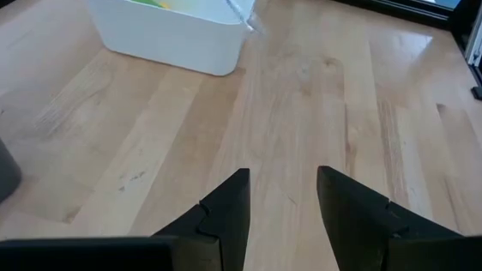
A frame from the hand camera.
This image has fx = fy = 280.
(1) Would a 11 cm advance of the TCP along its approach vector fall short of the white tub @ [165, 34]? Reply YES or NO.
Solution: YES
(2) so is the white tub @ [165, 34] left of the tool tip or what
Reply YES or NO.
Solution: YES
